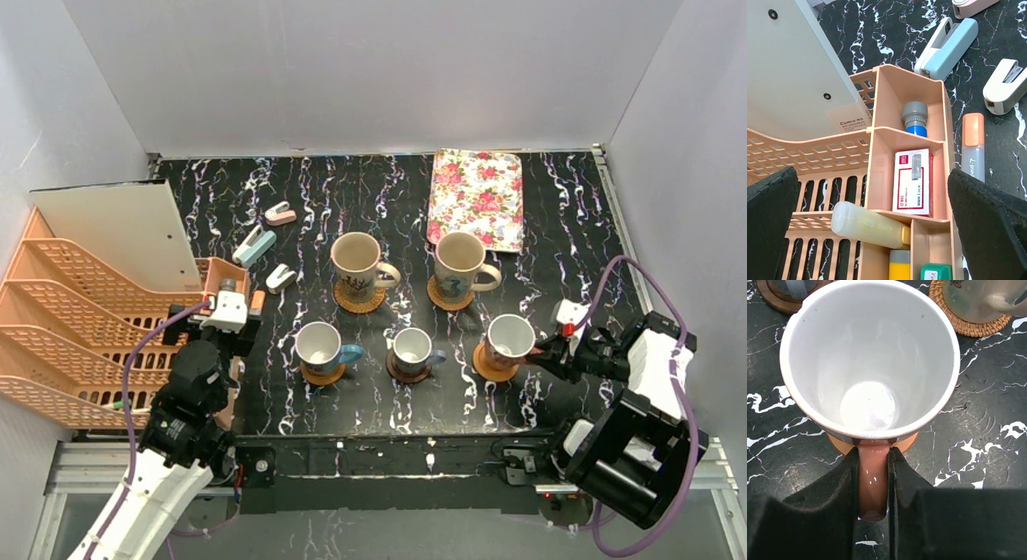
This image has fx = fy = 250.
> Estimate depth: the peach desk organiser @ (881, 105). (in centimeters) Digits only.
26.7
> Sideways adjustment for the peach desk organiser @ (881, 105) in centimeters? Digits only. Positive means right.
0.8
